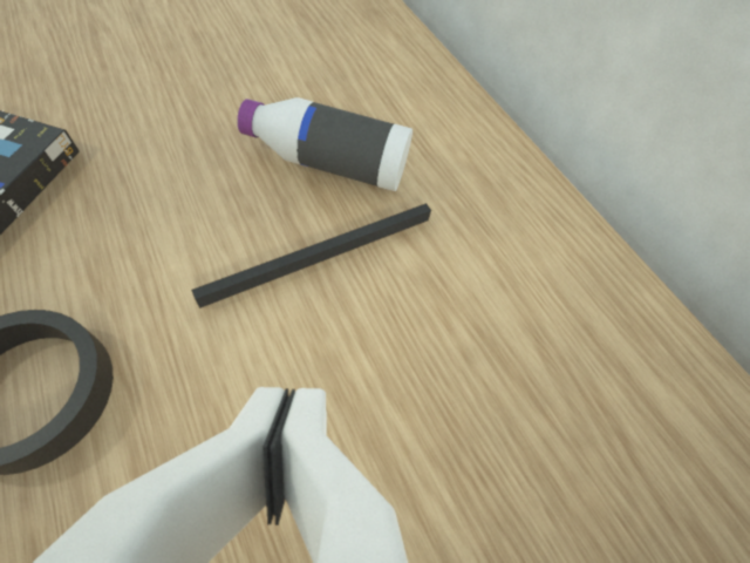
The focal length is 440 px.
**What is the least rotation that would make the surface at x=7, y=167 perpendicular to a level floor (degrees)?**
about 90 degrees

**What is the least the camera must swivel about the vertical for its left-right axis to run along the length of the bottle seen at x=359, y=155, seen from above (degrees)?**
about 16 degrees

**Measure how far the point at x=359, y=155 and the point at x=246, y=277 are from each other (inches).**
about 5 inches

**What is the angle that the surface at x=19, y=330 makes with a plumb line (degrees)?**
about 1 degree

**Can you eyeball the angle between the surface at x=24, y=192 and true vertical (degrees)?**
about 0 degrees

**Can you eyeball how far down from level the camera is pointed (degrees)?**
about 59 degrees

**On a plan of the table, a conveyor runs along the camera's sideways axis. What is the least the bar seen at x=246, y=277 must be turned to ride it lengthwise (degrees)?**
about 28 degrees

